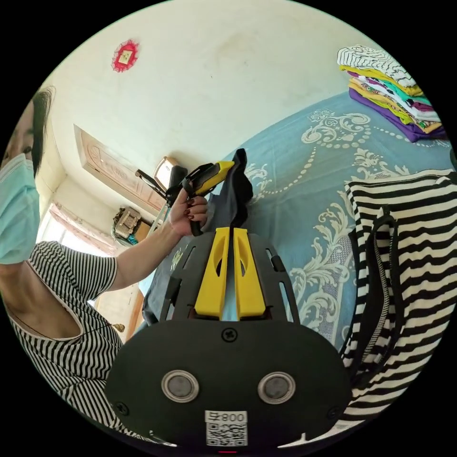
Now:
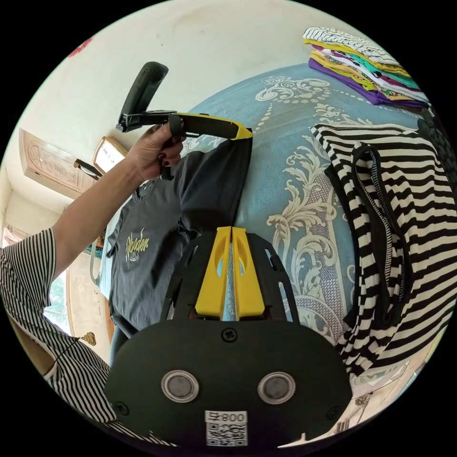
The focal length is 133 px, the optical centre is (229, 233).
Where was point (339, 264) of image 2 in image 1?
[337, 322]
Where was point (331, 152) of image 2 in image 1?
[357, 216]
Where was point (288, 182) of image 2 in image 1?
[315, 239]
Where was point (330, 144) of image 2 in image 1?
[358, 206]
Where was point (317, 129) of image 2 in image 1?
[349, 188]
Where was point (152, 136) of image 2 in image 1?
moved
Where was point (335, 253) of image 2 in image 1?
[337, 312]
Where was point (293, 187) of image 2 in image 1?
[318, 245]
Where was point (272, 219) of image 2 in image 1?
[294, 271]
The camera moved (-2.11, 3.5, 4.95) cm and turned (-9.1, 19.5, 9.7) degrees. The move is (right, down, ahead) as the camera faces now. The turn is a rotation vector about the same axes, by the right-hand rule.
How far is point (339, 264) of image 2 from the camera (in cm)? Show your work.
Match in image 1: (337, 322)
Lens distortion: too large to triangulate
Depth ≈ 12.1 cm
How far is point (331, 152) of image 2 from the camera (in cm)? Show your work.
Match in image 1: (357, 216)
Lens distortion: too large to triangulate
Depth ≈ 13.1 cm
